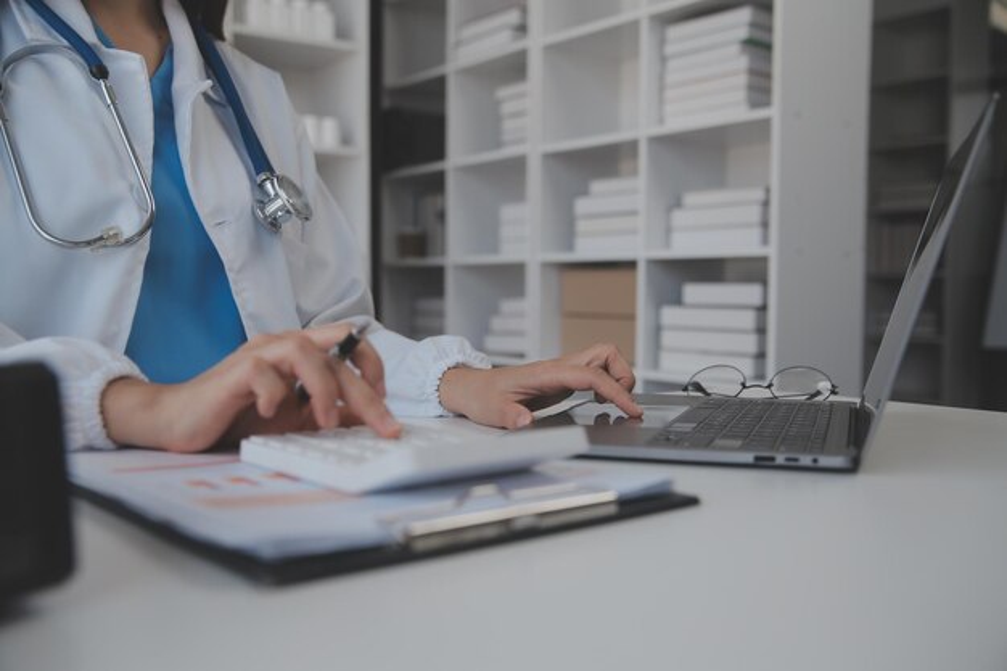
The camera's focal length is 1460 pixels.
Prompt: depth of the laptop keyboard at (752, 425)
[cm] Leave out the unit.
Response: 97.7

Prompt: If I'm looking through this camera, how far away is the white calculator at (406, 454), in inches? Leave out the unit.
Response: 25.0

